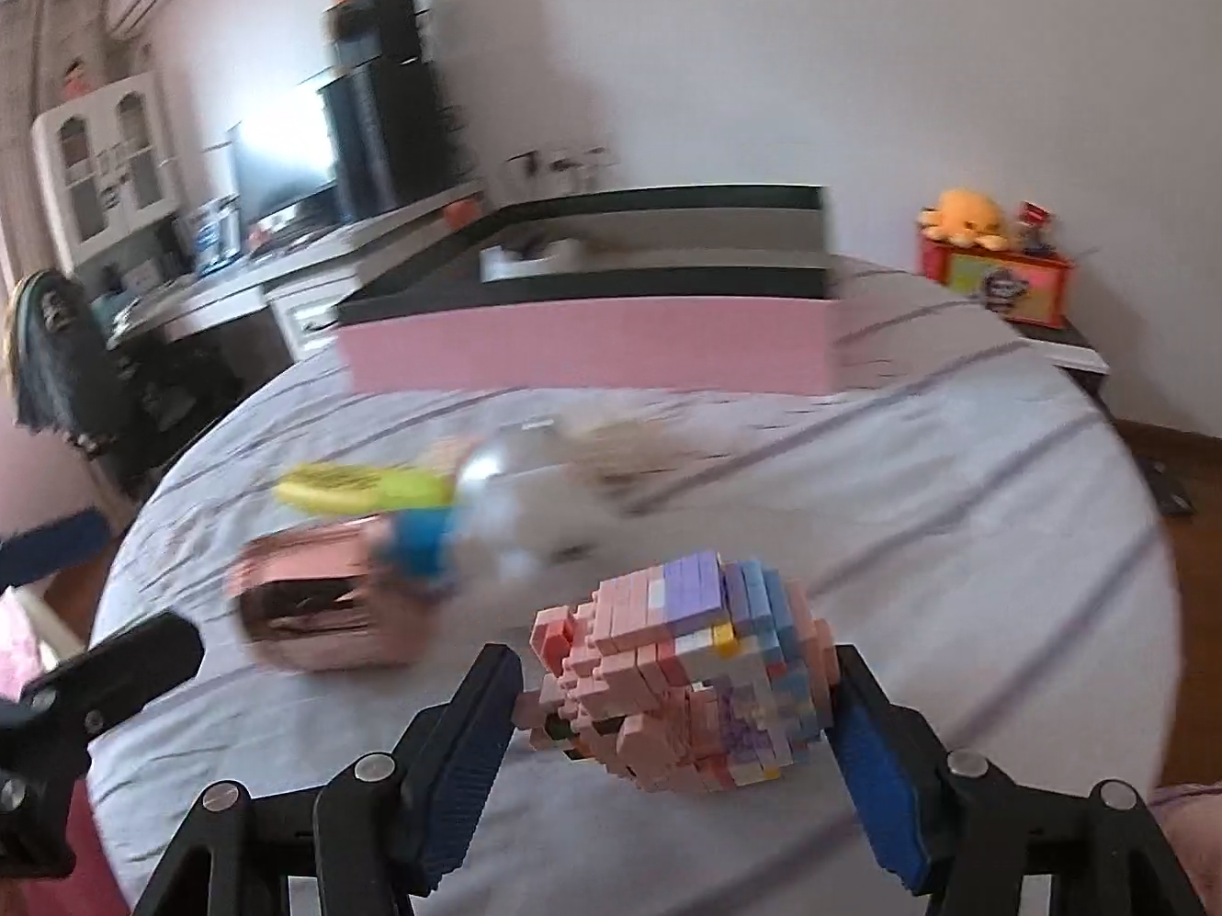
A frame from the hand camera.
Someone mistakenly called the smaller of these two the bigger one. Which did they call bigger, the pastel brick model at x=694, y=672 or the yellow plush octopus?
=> the pastel brick model
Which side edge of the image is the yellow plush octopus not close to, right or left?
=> left
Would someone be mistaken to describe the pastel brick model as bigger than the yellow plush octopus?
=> yes
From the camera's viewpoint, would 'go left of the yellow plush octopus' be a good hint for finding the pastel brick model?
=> yes
